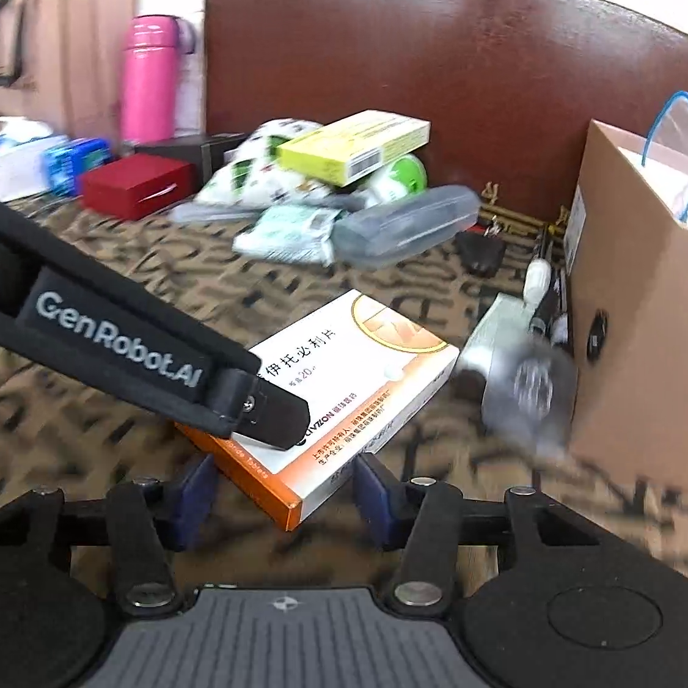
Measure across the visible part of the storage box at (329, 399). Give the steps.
True span: about 5.8 cm
Endpoints: (268, 339), (379, 448)
Span in pixels = sqrt((379 - 268)^2 + (448 - 339)^2) = 156 px
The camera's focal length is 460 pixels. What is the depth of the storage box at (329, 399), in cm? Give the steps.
Depth = focal length * true span / span in pixels = 460 * 5.8 / 156 = 17.1 cm
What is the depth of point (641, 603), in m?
0.044
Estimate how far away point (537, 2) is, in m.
0.253
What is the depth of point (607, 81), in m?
0.261
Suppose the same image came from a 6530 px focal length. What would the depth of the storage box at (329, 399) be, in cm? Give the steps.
Depth = focal length * true span / span in pixels = 6530 * 5.8 / 156 = 242.8 cm
